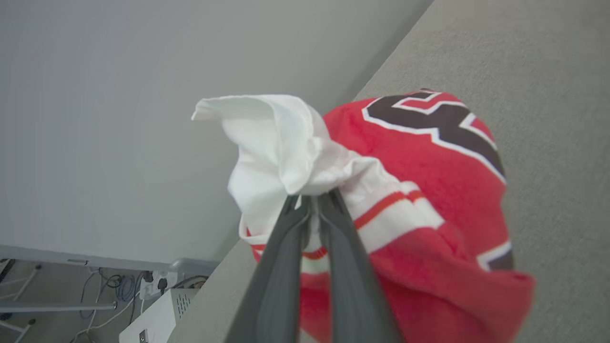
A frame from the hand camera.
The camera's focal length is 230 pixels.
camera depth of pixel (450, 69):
12.6in
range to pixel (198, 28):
13.8in
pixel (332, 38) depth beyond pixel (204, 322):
6.7in
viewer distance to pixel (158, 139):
15.8in
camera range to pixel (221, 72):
16.0in
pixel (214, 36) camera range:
14.5in
